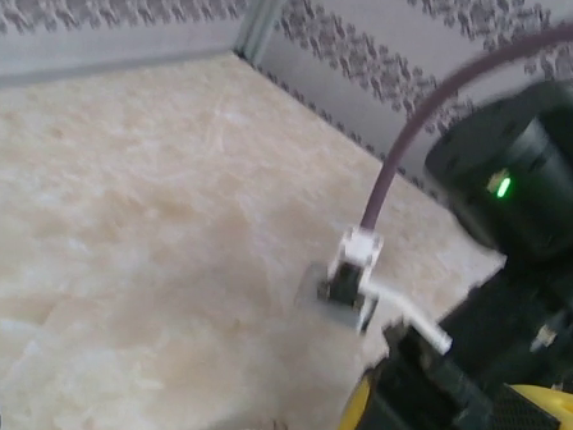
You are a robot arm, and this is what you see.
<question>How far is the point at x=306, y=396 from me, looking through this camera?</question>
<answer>14 inches.</answer>
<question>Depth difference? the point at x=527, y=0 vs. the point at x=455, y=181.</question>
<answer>16 inches.</answer>
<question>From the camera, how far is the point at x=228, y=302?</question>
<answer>16 inches.</answer>
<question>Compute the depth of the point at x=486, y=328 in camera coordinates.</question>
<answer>10 inches.</answer>
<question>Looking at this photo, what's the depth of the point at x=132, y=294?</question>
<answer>15 inches.</answer>
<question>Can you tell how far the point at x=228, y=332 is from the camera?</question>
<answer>15 inches.</answer>
